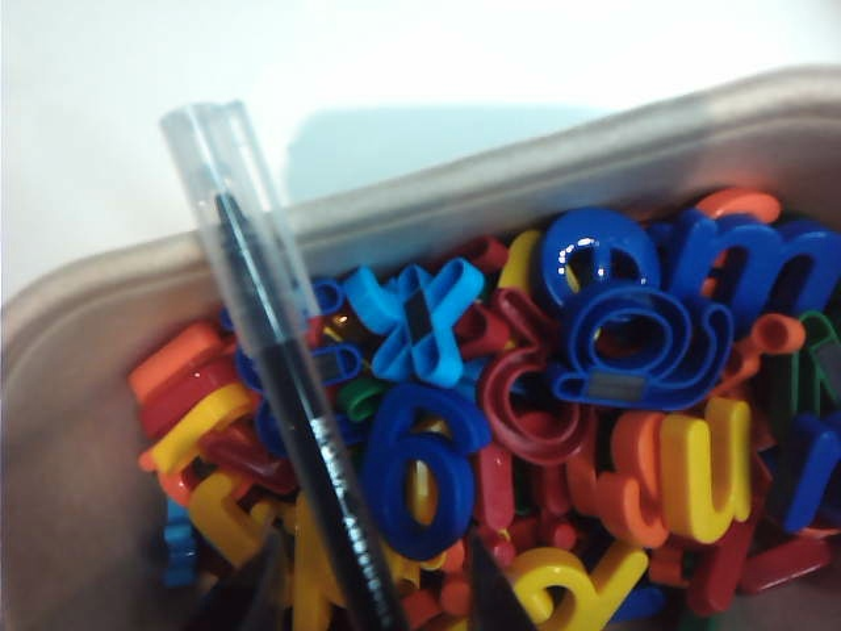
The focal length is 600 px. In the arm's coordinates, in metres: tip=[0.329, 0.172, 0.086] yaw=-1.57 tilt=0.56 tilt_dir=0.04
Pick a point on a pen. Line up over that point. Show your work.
Pen: pixel (243, 230)
Spot straight below the gripper: (372, 546)
Offset right in the picture ≈ -0.018 m
Offset up in the picture ≈ 0.049 m
Picture right, in the arm's axes = (cos(yaw), sin(yaw)) = (cos(-1.57), sin(-1.57)) = (0.001, -1.000)
Picture up, in the arm's axes = (-sin(yaw), cos(yaw)) = (1.000, 0.001)
Move = offset right × picture right + offset up × picture up = -0.018 × (0.001, -1.000) + 0.049 × (1.000, 0.001) = (0.049, 0.018) m
Goal = tip + move = (0.329, 0.172) + (0.049, 0.018) = (0.378, 0.190) m
Length of the move = √(0.049² + 0.018²) = 0.052 m
Lined up to begin with (within 0.02 m)? 0.052 ≥ 0.02, so no
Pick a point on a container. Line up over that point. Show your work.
Container: pixel (83, 513)
Spot straight below the gripper: (372, 546)
Offset right in the picture ≈ -0.062 m
Offset up in the picture ≈ -0.005 m (as if seen from straight overhead; perspective puts the point's pixel above the landing spot)
Picture right, in the arm's axes = (cos(yaw), sin(yaw)) = (cos(-1.57), sin(-1.57)) = (0.001, -1.000)
Picture up, in the arm's axes = (-sin(yaw), cos(yaw)) = (1.000, 0.001)
Move = offset right × picture right + offset up × picture up = -0.062 × (0.001, -1.000) + (-0.005) × (1.000, 0.001) = (-0.005, 0.062) m
Goal = tip + move = (0.329, 0.172) + (-0.005, 0.062) = (0.324, 0.234) m
Length of the move = √((-0.005)² + 0.062²) = 0.062 m
Lined up to begin with (within 0.02 m)? 0.062 ≥ 0.02, so no
